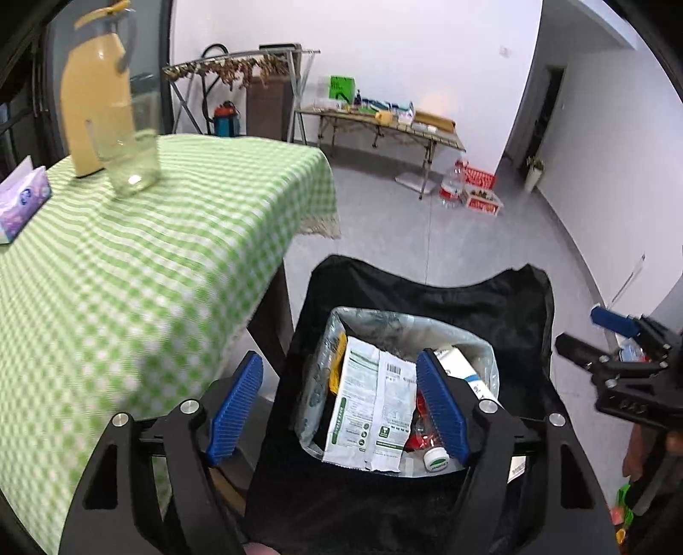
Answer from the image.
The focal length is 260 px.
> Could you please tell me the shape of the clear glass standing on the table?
Roughly cylindrical
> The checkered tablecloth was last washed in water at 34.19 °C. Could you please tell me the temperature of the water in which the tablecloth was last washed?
34.19 °C
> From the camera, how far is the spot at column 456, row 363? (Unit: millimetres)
The spot at column 456, row 363 lies at roughly 317 millimeters from the camera.
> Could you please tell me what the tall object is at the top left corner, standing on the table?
A pitcher with a handle
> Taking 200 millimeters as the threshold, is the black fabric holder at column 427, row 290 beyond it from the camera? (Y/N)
Y
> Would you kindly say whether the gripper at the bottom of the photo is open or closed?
The gripper is open.
